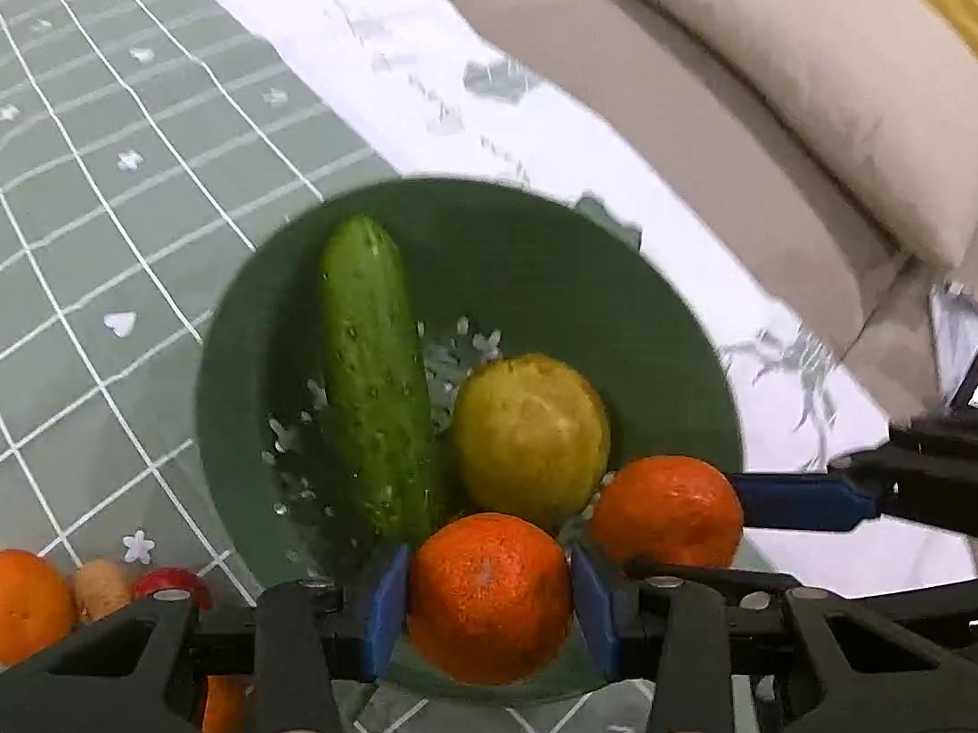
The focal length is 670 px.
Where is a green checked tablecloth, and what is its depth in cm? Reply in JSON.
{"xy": [4, 203], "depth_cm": 27.2}
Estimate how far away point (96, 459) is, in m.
0.239
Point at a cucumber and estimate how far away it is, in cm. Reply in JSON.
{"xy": [372, 382], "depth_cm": 22.5}
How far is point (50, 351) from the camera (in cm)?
25.1
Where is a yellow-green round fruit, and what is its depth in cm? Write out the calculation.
Location: (530, 430)
Edge pixels: (452, 411), (609, 464)
Size in the image = sqrt((609 - 452)^2 + (464 - 411)^2) = 166 px
Actual size ≈ 6.4 cm
Depth = focal length * actual size / size in the image = 670 * 6.4 / 166 = 25.8 cm
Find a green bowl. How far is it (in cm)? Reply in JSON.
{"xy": [582, 265], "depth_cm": 27.5}
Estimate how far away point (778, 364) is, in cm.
37.5
